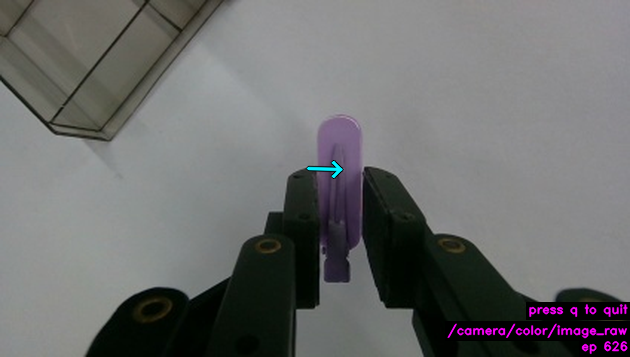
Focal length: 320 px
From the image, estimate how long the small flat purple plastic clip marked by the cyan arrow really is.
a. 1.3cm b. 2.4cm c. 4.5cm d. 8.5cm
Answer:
c
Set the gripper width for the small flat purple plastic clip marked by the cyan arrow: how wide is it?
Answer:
1.2cm
